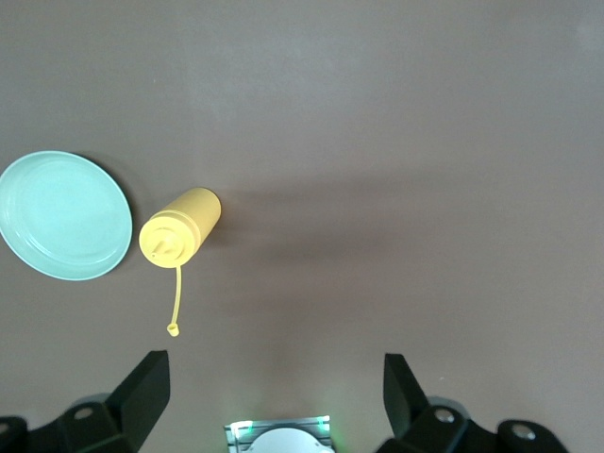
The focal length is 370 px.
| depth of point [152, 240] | 39.8 centimeters |
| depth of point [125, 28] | 48.8 centimeters |
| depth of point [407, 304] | 62.1 centimeters |
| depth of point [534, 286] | 61.7 centimeters |
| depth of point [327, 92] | 51.7 centimeters |
